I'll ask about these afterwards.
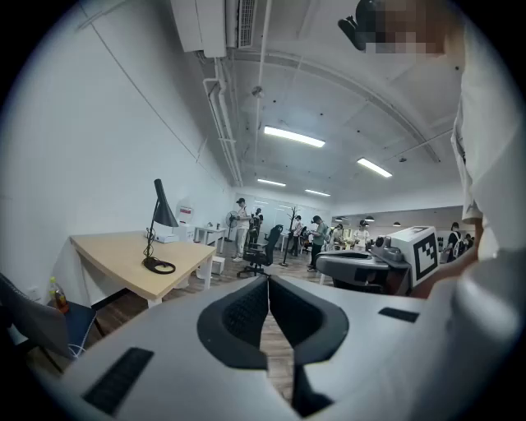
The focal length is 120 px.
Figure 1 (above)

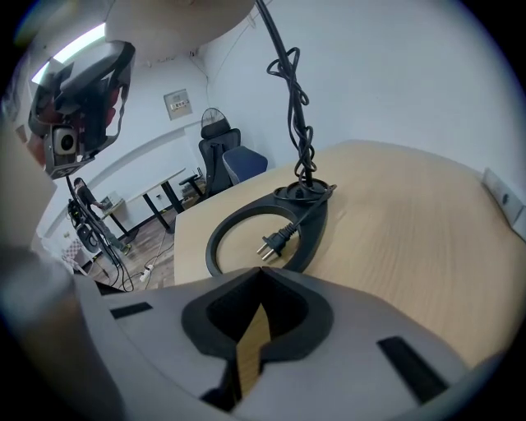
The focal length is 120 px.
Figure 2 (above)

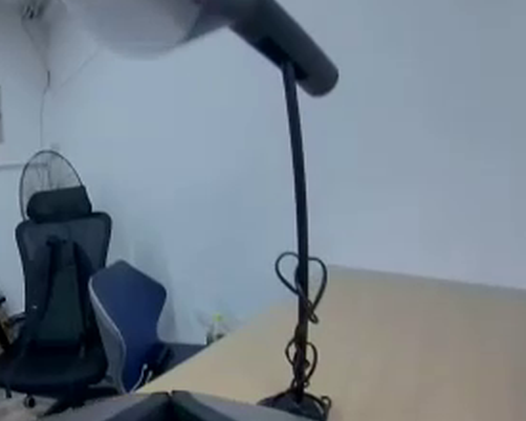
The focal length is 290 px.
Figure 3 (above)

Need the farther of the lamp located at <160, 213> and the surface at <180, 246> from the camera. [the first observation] I'd go with the surface at <180, 246>.
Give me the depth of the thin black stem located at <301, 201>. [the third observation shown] Estimated at 0.31 m.
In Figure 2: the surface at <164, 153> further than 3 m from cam No
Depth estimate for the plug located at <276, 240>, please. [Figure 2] 0.14 m, roughly.
